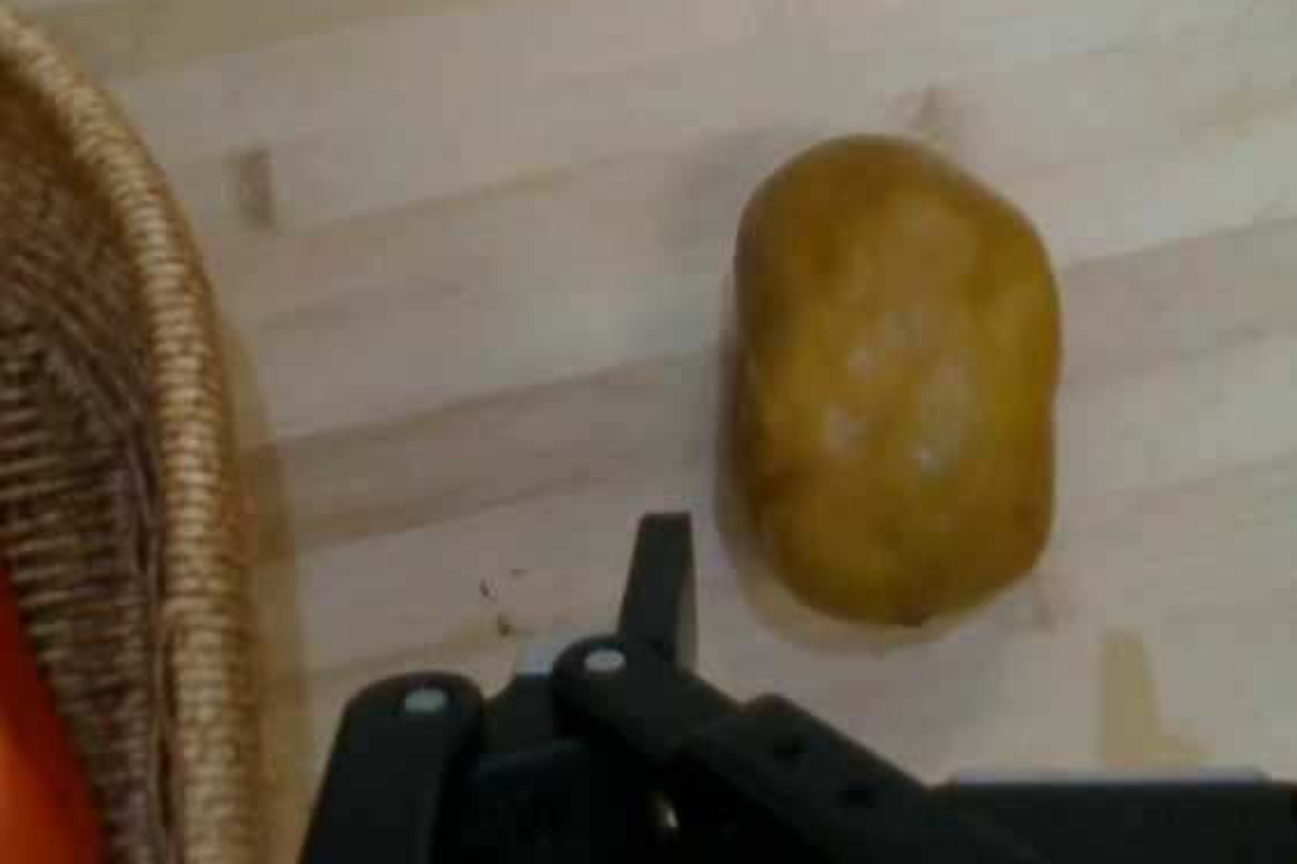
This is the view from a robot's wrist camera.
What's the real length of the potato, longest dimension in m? 0.090 meters
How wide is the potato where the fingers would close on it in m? 0.058 meters
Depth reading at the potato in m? 0.234 meters
